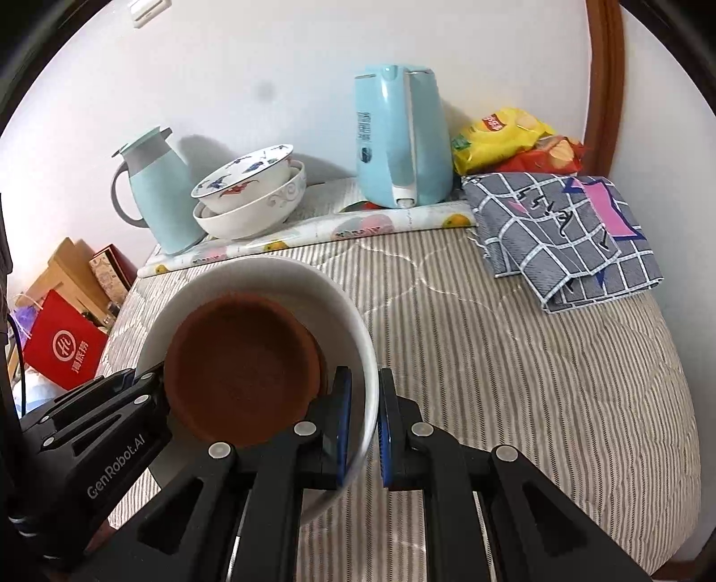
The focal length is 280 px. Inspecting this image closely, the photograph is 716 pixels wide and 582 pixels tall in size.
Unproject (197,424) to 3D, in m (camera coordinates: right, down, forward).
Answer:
(-0.072, 0.052, 0.095)

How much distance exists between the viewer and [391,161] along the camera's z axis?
0.27 meters

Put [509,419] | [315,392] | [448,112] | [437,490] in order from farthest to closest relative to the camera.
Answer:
[448,112] → [509,419] → [315,392] → [437,490]

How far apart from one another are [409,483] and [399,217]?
315 mm

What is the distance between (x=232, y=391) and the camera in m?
0.11

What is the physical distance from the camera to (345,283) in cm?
31.8

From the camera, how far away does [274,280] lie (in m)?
0.13

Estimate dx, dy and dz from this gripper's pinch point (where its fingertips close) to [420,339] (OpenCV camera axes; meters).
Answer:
(0.053, -0.004, 0.130)

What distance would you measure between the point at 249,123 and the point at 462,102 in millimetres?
381

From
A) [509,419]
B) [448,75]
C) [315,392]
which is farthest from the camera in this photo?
[448,75]

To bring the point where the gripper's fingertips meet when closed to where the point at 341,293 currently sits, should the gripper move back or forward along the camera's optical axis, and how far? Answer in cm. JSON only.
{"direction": "back", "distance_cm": 2.4}

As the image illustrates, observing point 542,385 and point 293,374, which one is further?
point 542,385

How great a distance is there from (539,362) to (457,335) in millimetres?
88

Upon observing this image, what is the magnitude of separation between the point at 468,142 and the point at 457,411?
0.37 m

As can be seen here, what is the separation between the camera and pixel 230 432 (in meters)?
0.10

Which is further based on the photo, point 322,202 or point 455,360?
point 322,202

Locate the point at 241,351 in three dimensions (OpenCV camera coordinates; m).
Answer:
(-0.058, 0.022, 0.121)

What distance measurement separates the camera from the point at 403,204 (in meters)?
0.34

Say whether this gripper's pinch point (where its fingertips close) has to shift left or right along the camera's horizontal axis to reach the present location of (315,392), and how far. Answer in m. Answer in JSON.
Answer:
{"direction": "left", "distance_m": 0.020}

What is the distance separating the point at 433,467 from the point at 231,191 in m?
0.37

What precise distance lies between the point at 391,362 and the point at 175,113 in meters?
0.58

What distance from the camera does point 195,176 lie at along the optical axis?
44.9 centimetres

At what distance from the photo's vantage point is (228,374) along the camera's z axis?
0.12 metres

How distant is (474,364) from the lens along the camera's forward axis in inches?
9.20

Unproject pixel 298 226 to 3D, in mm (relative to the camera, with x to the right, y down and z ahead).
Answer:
(-92, -111, 369)

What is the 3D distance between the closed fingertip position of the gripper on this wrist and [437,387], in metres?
0.12

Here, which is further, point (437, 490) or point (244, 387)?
point (244, 387)
